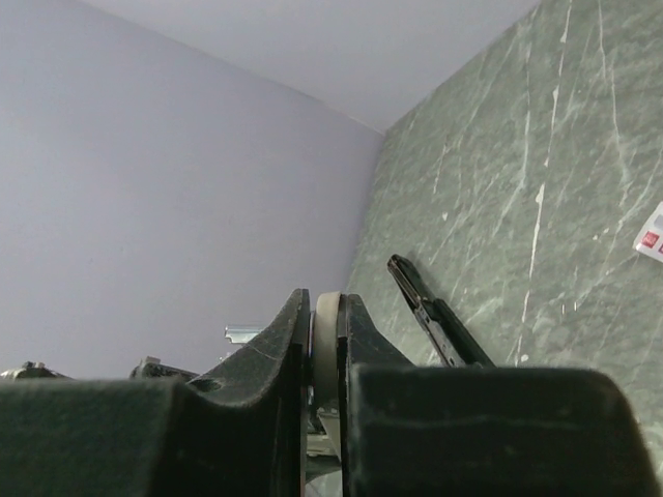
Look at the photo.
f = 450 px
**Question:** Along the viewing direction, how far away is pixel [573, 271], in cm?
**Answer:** 37.7 centimetres.

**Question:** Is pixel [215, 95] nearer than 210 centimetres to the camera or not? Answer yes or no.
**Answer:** Yes.

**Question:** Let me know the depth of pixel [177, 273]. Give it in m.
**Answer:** 0.814 metres.

